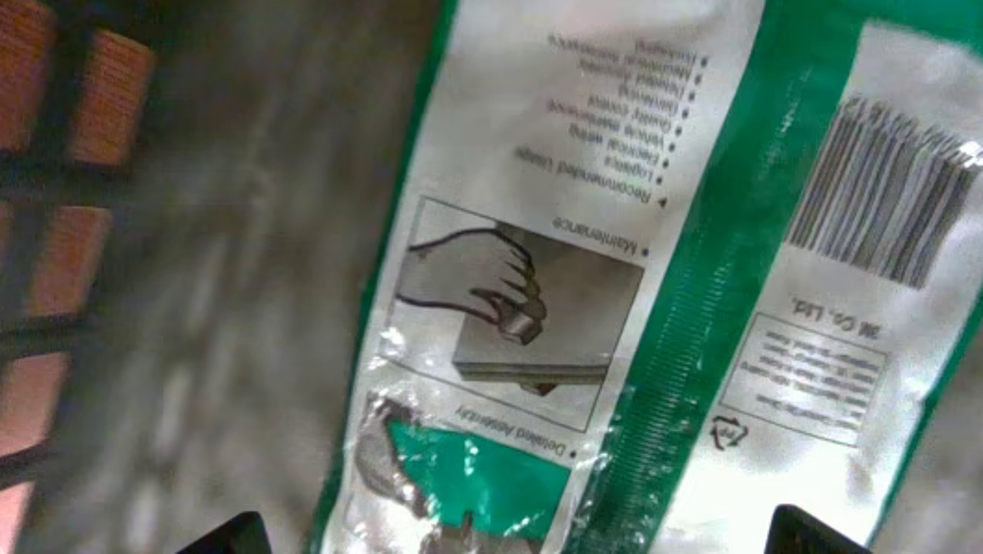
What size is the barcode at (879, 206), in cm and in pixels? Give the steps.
Actual size ≈ 3.1 cm
Edge pixels: (853, 264), (917, 125)
Apparent size = √((917 - 853)² + (264 - 125)²) = 153 px
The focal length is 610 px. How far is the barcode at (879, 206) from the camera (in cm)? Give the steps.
Depth = focal length · actual size / apparent size = 610 · 3.1 / 153 = 12.4 cm
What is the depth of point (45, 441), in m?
0.146
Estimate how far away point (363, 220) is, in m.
0.149
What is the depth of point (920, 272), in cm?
13.0
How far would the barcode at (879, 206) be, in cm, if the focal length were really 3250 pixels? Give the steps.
Depth = focal length · actual size / apparent size = 3250 · 3.1 / 153 = 65.8 cm
